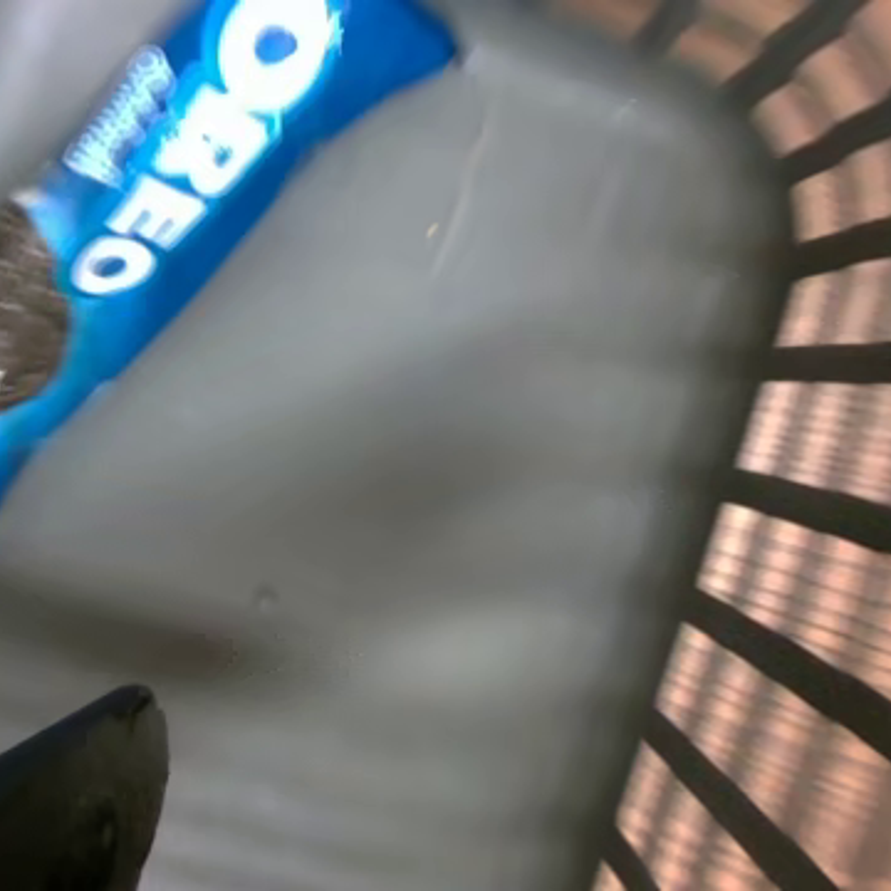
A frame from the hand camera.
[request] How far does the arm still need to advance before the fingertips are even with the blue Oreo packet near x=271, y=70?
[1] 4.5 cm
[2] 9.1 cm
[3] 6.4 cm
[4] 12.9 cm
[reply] 4
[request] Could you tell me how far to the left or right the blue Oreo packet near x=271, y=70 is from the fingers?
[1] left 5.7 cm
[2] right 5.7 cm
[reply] 1
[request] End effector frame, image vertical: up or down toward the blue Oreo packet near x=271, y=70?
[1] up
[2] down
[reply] 1
